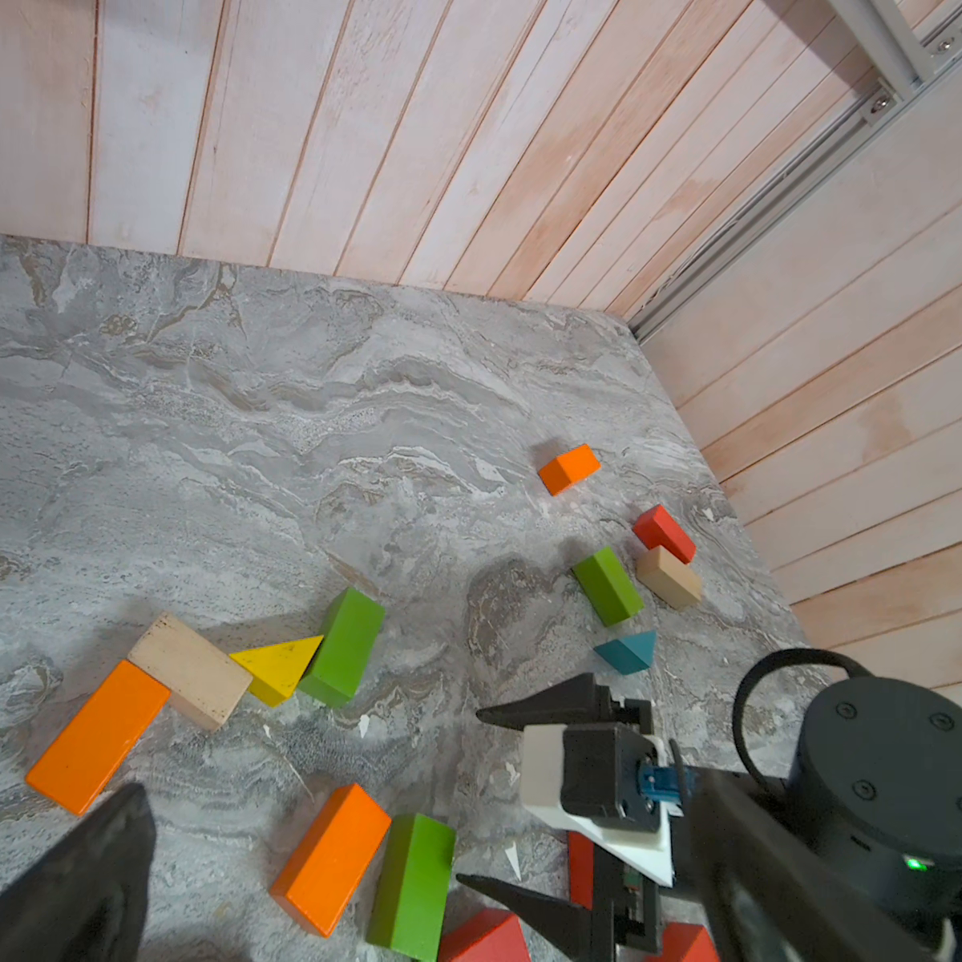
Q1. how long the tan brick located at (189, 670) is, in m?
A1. I'd guess 0.059 m.

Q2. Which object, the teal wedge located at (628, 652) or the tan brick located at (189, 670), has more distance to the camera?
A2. The teal wedge sits farther back.

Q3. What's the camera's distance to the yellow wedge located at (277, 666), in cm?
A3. The depth is 30.2 cm.

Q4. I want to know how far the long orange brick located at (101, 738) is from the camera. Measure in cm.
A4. The depth is 24.8 cm.

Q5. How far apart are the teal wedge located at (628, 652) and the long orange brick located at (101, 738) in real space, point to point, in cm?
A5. They're about 38.2 cm apart.

